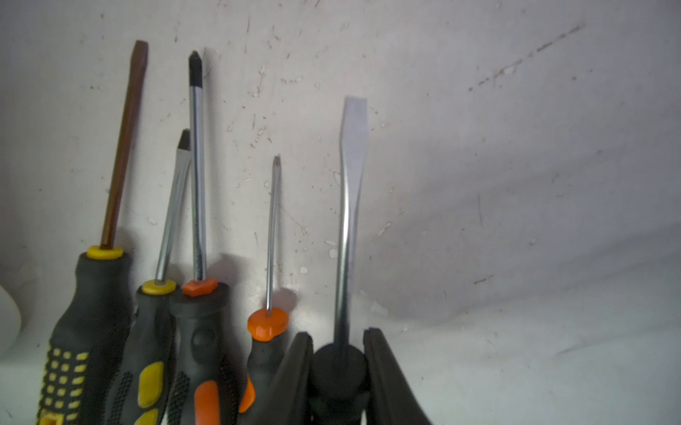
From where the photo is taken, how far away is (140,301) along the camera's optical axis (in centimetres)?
11.4

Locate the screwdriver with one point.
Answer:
(348, 220)

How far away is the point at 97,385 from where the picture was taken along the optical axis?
0.381 ft

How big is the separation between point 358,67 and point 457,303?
119 mm

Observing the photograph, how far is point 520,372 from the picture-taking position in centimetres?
12.5

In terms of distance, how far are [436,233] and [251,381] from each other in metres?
0.112

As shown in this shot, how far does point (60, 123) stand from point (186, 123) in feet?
0.223

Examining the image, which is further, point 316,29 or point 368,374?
point 316,29

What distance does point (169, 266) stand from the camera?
129mm

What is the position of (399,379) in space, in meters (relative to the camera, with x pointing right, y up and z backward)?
(0.017, -0.042, -0.063)

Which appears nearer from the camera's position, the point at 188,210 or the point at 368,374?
the point at 368,374

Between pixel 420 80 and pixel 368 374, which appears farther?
pixel 420 80

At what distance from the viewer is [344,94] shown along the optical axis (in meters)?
0.114

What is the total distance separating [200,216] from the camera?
0.114 meters

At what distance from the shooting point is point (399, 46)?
0.110 m

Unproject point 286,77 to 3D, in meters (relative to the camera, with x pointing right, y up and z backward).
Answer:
(-0.024, 0.059, -0.115)

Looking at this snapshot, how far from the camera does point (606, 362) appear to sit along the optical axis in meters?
0.121

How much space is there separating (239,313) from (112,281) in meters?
0.063

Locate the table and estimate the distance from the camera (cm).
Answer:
(516,184), 11.4 cm
